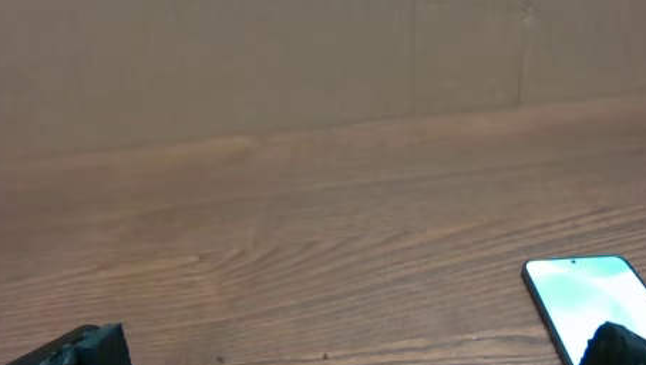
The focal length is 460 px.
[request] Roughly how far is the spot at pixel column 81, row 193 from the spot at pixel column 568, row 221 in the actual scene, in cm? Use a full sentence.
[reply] The spot at pixel column 81, row 193 and the spot at pixel column 568, row 221 sit about 49.6 cm from each other.
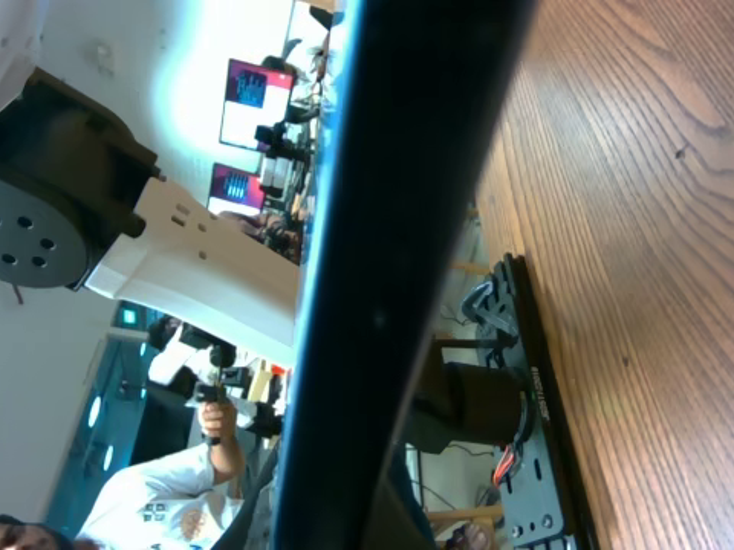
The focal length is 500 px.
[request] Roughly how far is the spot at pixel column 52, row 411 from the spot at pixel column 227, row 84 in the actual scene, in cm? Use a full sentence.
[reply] The spot at pixel column 52, row 411 and the spot at pixel column 227, row 84 sit about 324.6 cm from each other.
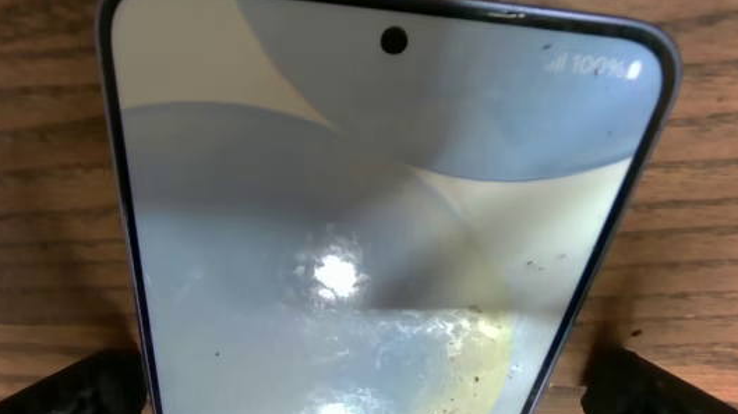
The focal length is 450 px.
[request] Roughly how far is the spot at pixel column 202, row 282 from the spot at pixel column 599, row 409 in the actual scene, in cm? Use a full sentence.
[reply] The spot at pixel column 202, row 282 and the spot at pixel column 599, row 409 sit about 8.3 cm from each other.
